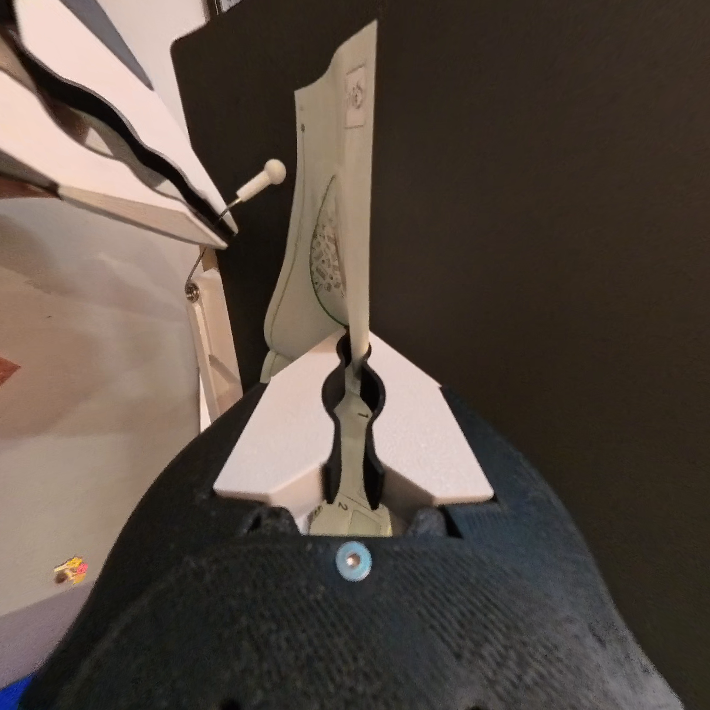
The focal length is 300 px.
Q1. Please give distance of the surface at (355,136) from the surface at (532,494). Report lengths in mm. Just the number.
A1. 102

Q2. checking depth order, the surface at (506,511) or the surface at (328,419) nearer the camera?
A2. surface at (506,511)

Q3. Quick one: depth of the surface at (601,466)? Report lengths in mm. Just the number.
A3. 114

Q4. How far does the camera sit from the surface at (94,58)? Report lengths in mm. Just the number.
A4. 120

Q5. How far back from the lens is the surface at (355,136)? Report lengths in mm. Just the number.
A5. 85

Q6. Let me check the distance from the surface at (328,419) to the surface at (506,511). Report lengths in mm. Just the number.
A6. 46

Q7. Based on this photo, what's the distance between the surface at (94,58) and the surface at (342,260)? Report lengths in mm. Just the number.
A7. 131

